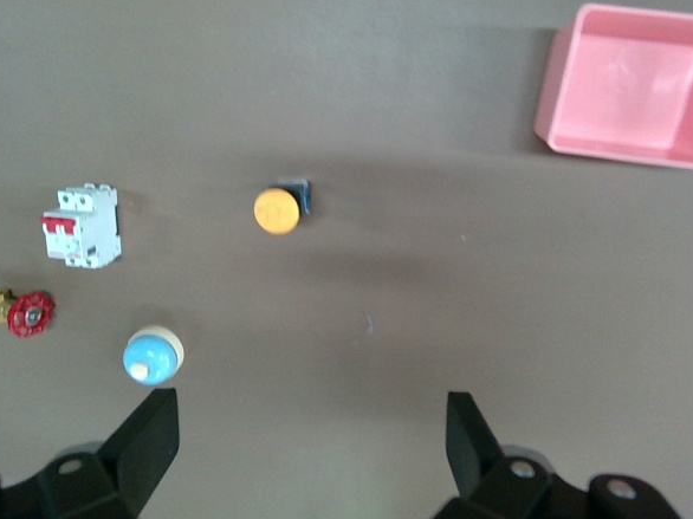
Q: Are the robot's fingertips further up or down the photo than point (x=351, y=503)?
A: Up
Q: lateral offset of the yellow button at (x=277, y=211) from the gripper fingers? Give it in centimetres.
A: 4.7 centimetres to the left
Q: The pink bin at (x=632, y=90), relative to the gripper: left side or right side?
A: Right
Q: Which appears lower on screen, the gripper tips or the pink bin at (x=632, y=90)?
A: The gripper tips
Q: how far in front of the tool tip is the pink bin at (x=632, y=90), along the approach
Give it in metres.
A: 0.273 metres
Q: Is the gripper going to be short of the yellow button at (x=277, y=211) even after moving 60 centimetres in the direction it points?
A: Nope
